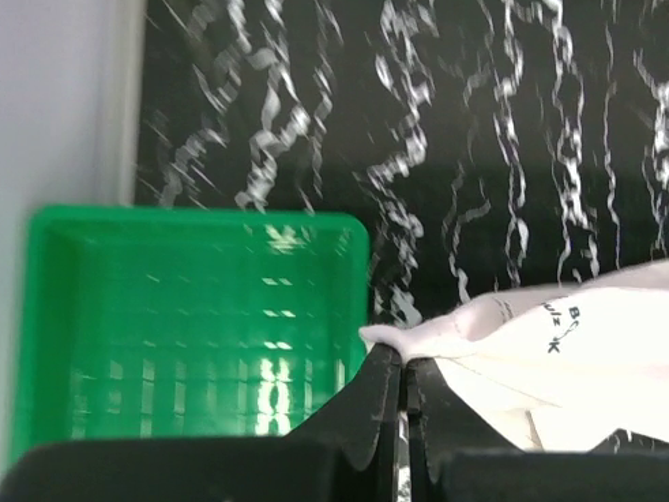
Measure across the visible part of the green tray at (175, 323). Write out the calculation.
True span ≈ 23.8 cm
Edges: (22, 332), (360, 341)
Span in pixels = √((360 − 22)² + (341 − 332)²) = 338 px
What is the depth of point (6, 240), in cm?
35.0
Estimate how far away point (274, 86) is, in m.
0.472
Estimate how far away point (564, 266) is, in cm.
49.4
